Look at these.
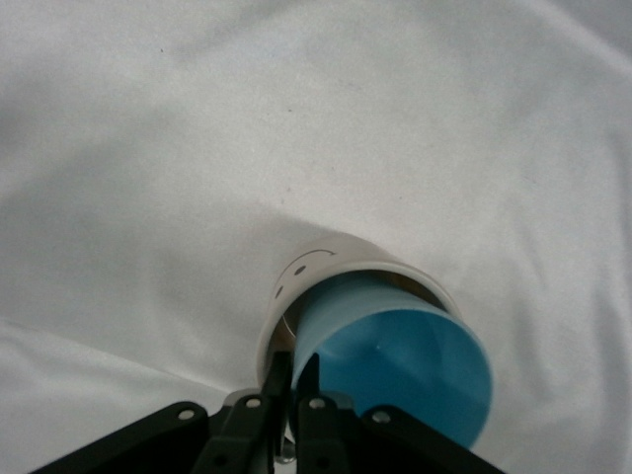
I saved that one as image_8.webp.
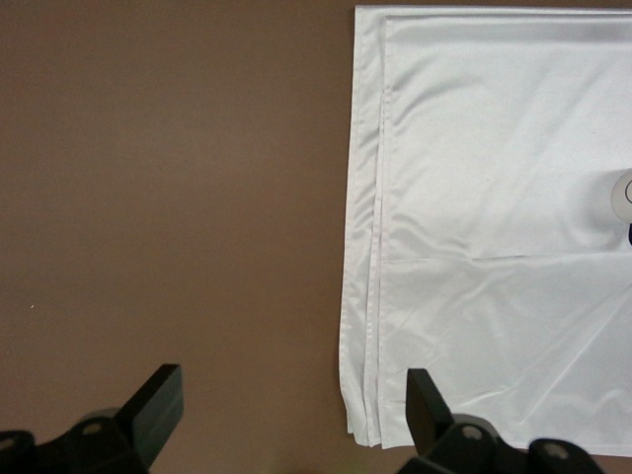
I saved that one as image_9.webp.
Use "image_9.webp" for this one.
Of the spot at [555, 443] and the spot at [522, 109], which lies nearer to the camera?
The spot at [555, 443], I think.
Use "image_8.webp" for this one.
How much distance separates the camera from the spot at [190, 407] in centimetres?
About 11.4 cm from the camera.
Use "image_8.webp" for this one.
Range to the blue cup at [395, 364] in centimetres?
It's roughly 20.6 cm from the lens.
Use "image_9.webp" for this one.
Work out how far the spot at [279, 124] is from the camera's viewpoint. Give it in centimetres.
It's 57.5 cm away.
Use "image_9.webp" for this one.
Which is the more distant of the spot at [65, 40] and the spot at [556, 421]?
Looks like the spot at [556, 421].
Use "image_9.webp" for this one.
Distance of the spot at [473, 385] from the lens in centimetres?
Roughly 63.6 cm from the viewpoint.
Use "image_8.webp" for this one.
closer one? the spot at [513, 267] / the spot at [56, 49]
The spot at [56, 49] is closer to the camera.
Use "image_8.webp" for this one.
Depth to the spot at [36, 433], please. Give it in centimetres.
24.5 cm from the camera.
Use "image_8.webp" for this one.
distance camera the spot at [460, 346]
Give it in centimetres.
Approximately 16.4 cm.
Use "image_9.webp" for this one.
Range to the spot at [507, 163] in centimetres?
Depth: 57.8 cm.
